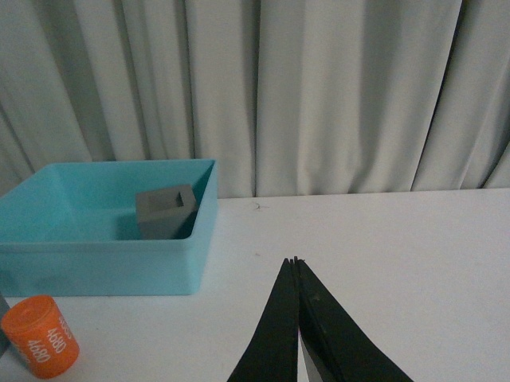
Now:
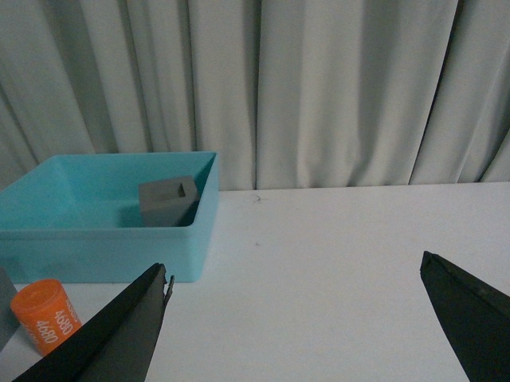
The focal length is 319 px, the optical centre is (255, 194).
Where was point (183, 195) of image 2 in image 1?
[181, 204]
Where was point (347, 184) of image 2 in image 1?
[348, 191]
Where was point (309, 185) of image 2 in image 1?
[310, 192]
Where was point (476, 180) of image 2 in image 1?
[479, 186]
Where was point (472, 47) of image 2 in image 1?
[476, 52]
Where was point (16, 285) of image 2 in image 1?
[8, 299]
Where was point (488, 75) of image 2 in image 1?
[491, 80]
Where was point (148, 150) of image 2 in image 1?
[145, 156]
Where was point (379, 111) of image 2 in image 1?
[381, 117]
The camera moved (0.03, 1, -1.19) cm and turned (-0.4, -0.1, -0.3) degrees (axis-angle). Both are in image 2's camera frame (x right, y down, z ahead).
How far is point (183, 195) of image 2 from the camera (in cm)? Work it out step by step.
In image 1: (181, 204)
Lens distortion: small
With the camera's turn undone = (181, 204) rotated by (0.4, 0.1, 0.3) degrees = (182, 201)
Disparity in y = 201 - 195 = 6 px, too small to triangulate
Depth by eye ≈ 49.9 cm
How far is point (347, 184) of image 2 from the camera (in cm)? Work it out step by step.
In image 1: (348, 191)
Lens distortion: small
With the camera's turn undone = (348, 191) rotated by (0.4, 0.1, 0.3) degrees = (349, 189)
Disparity in y = 189 - 184 = 5 px, too small to triangulate
Depth by eye ≈ 67.4 cm
